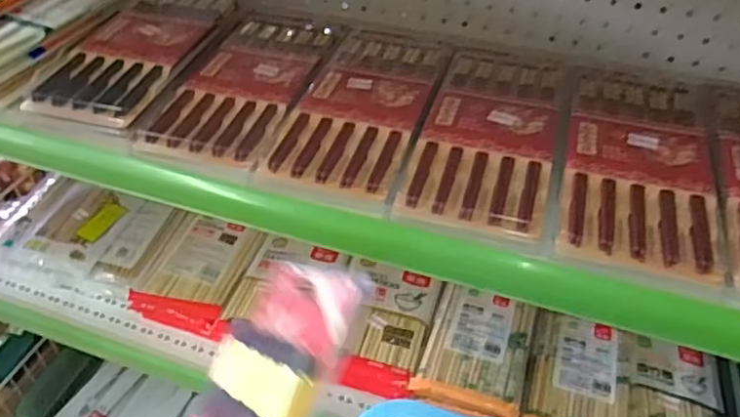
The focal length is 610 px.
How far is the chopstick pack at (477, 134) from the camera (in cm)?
53.6
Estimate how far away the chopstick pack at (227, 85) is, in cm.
59.8
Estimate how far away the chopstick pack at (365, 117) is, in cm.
57.1
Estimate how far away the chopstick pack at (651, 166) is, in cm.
50.2
